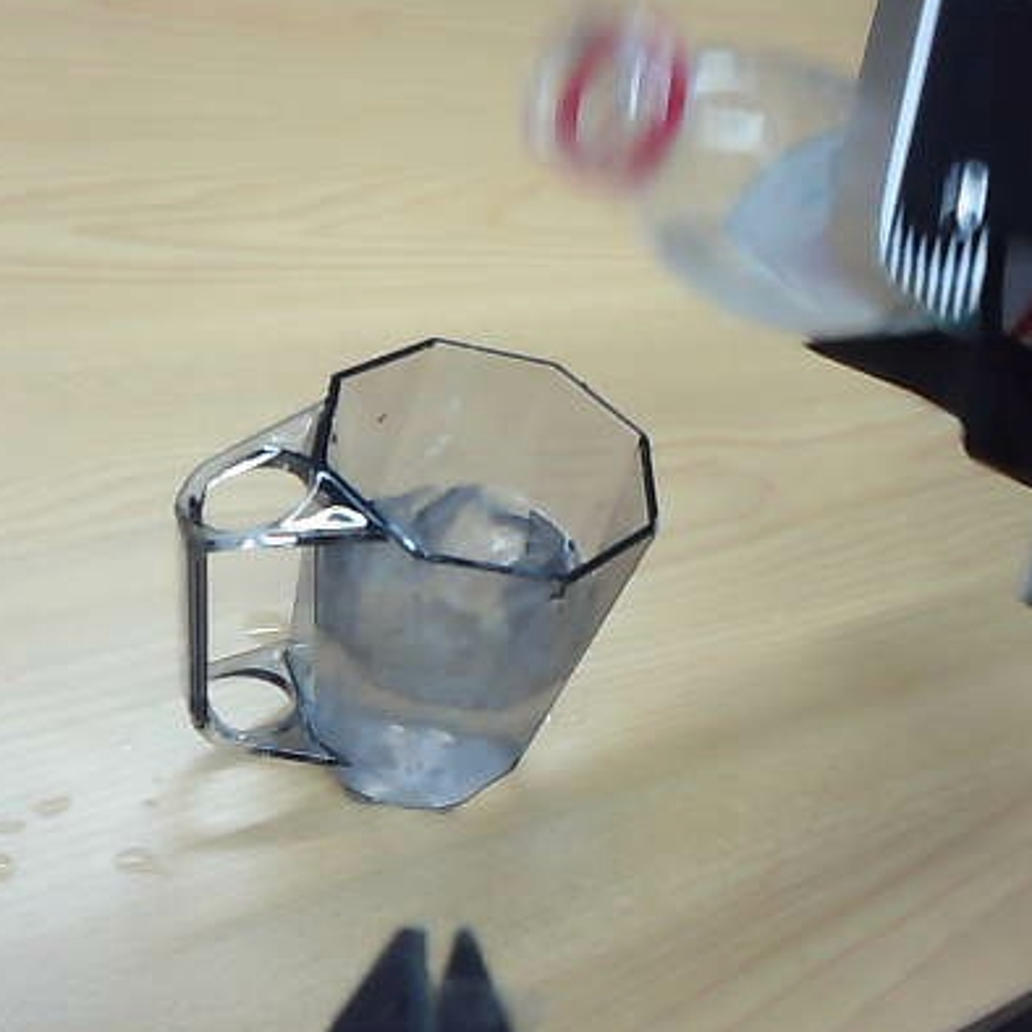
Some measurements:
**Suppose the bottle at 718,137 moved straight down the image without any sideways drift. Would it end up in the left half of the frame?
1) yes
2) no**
2)

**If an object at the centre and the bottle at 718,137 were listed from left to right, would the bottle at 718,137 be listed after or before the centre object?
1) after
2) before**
1)

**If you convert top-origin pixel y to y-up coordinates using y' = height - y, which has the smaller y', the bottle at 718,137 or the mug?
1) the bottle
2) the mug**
2)

